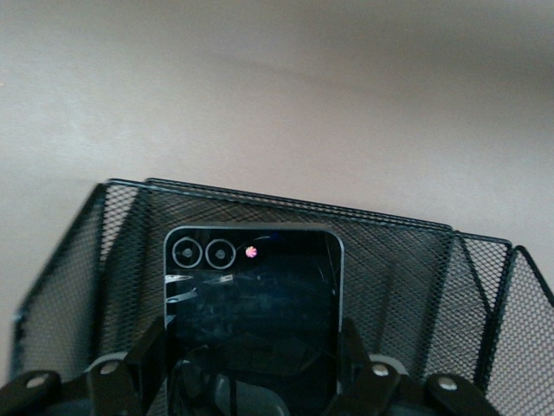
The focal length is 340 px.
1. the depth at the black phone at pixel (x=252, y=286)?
Roughly 14.1cm from the viewpoint.
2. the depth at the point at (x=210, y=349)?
Roughly 14.0cm from the viewpoint.
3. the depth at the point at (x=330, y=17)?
Roughly 24.8cm from the viewpoint.
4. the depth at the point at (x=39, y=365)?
Roughly 13.4cm from the viewpoint.
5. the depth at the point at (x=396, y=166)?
Roughly 26.3cm from the viewpoint.
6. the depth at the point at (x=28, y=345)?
Roughly 12.4cm from the viewpoint.
